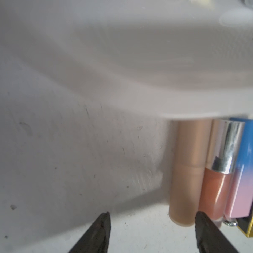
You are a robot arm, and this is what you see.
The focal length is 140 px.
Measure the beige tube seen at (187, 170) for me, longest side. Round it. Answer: ~7 centimeters
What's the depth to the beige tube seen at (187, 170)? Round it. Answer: ~10 centimeters
